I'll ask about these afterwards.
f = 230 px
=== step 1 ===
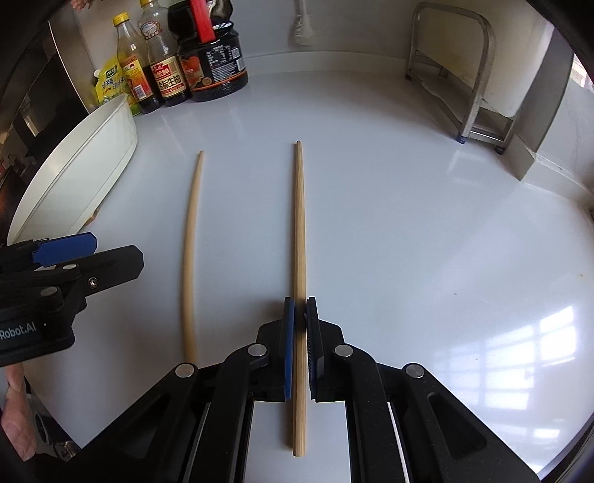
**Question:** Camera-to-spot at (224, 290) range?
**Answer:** about 13.8 centimetres

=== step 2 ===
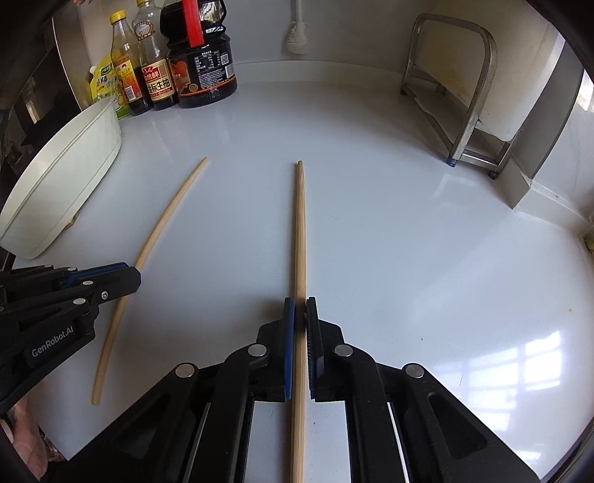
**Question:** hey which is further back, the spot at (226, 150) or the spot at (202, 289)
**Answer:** the spot at (226, 150)

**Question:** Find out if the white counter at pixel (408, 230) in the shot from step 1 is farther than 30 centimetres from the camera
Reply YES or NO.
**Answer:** NO

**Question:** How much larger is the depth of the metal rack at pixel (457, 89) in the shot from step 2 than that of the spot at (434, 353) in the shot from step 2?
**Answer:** about 4.4 centimetres

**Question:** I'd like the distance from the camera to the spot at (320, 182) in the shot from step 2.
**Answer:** about 17.8 centimetres

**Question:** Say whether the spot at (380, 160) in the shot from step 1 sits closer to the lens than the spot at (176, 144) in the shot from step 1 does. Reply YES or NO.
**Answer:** YES

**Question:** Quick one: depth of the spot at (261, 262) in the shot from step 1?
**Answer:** about 14.5 centimetres

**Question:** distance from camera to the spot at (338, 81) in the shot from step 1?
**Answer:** about 27.7 centimetres

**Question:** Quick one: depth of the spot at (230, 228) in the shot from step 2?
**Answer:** about 15.8 centimetres

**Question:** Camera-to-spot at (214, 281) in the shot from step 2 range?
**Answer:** about 13.8 centimetres

